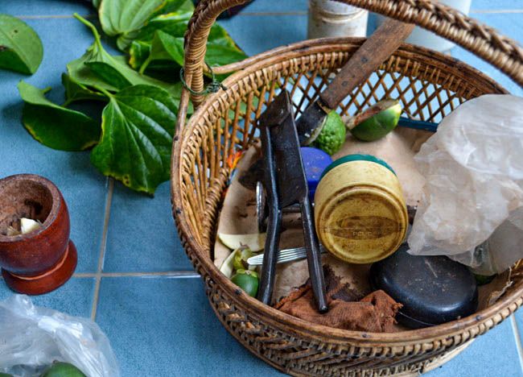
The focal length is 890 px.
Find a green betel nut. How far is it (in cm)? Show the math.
Location: (376, 121)
Opposite edges: (352, 134), (401, 106)
Span in pixels = √((401 - 352)² + (134 - 106)²) = 56 px
Real span ≈ 4.7 cm
Distance from the camera = focal length · real span / span in pixels = 890 · 4.7 / 56 = 74.7 cm
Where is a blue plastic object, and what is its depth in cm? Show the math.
Location: (314, 167)
Opposite edges: (312, 200), (315, 148)
Span in pixels = √((315 - 312)² + (200 - 148)²) = 52 px
Real span ≈ 4.2 cm
Distance from the camera = focal length · real span / span in pixels = 890 · 4.2 / 52 = 71.9 cm
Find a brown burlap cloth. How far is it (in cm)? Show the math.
Location: (343, 306)
Opposite edges: (281, 300), (395, 314)
Span in pixels = √((395 - 281)² + (314 - 300)²) = 115 px
Real span ≈ 8.2 cm
Distance from the camera = focal length · real span / span in pixels = 890 · 8.2 / 115 = 63.5 cm
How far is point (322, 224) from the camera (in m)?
0.655
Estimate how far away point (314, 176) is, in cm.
70.4
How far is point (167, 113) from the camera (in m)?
0.778
